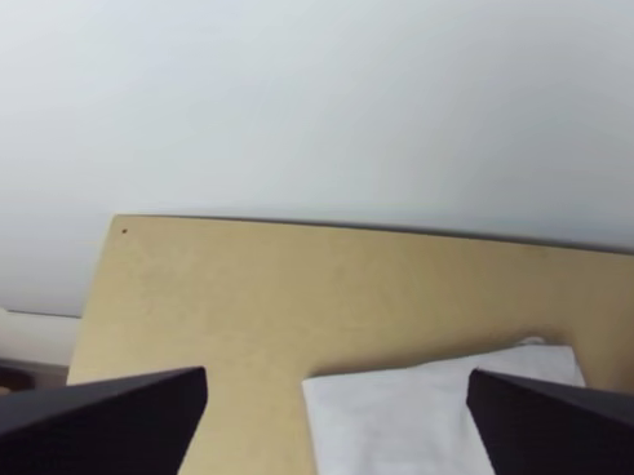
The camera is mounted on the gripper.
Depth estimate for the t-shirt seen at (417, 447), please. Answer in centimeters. 39.3cm
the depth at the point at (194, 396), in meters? 0.098m
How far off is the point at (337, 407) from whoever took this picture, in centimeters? 43.1cm
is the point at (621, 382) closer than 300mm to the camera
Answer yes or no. No
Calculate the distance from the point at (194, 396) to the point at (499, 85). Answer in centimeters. 43.7cm
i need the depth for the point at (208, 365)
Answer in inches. 18.1in
